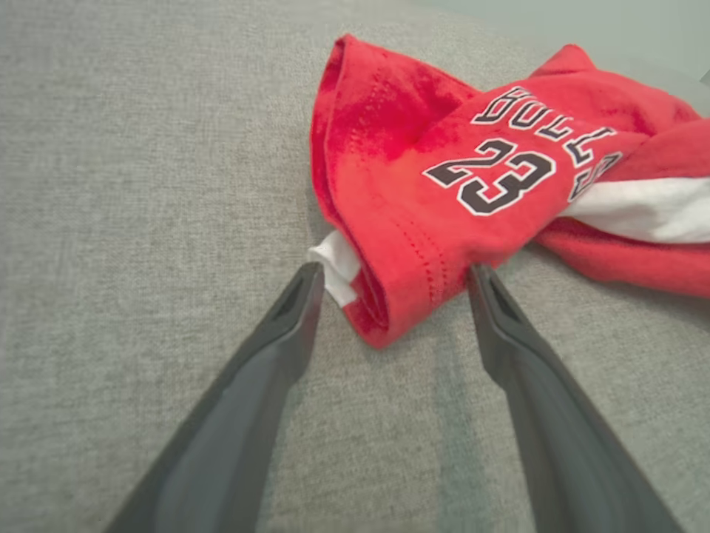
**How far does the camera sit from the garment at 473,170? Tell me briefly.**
Looks like 119 mm.

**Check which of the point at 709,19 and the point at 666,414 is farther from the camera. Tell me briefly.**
It would be the point at 709,19.

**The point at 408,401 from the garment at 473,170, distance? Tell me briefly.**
Around 78 mm, point to point.

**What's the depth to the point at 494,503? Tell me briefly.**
I'd say 99 mm.

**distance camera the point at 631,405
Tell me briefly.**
About 121 mm from the camera.

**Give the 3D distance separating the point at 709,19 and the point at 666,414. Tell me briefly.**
1068 mm or so.

